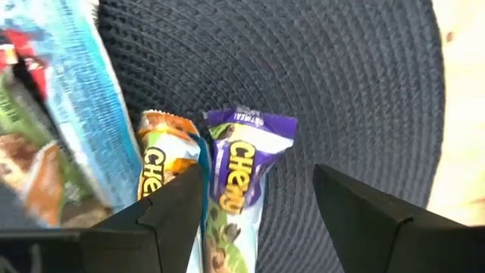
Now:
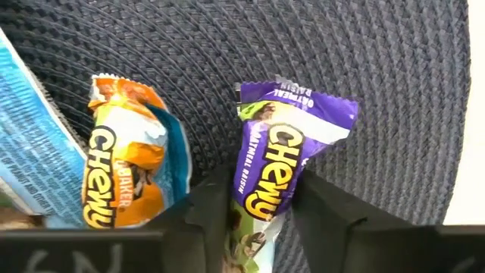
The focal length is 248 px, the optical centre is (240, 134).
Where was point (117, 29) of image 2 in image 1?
[184, 80]
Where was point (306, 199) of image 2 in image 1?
on the gripper
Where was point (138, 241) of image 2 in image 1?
on the gripper
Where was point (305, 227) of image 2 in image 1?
on the gripper
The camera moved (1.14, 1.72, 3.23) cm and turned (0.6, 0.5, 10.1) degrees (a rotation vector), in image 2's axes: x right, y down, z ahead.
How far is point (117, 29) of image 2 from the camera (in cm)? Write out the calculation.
Match in image 1: (184, 80)
Lens distortion: small
With the camera's turn undone = (184, 80) rotated by (-0.6, -0.5, -10.1) degrees = (173, 93)
Parallax in y = 93 - 29 = 64 px
Pixels from centre = 93 - 134 = -41 px
Depth = (focal length * move down - pixels from centre * move ahead) / parallax = (248 * 1.72 - (-41) * 3.23) / 64 = (426.56 - (-132.43)) / 64 = 558.99 / 64 = 8.7 cm
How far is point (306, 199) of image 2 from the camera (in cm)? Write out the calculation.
Match in image 1: it moves with the camera, so can't triangulate
Depth by eye: about 8.6 cm
